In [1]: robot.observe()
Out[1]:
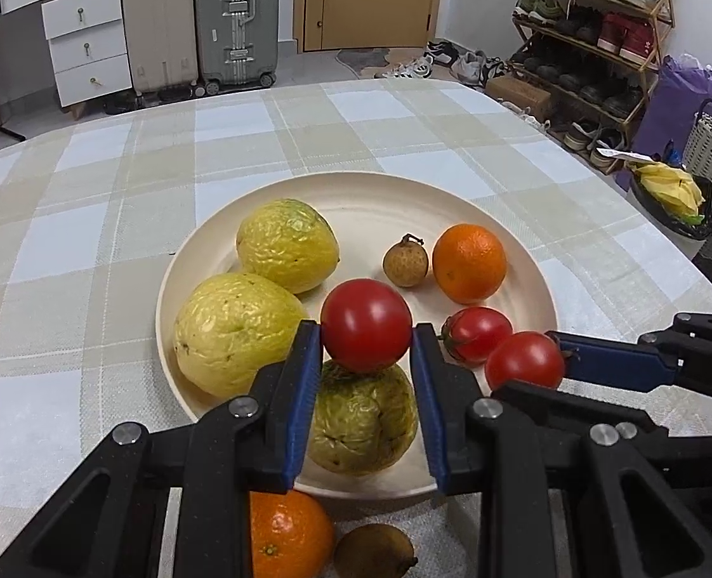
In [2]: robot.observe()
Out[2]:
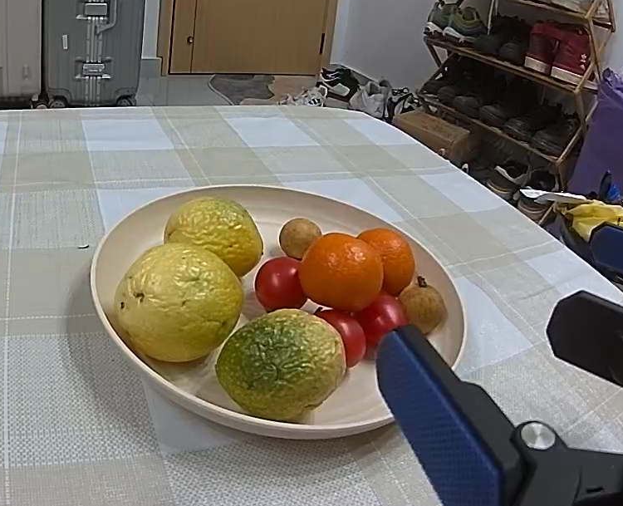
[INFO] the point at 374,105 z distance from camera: 2.46 meters
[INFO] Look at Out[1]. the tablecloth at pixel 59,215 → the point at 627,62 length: 1.83 meters
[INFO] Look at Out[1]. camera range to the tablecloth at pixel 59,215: 0.28 meters
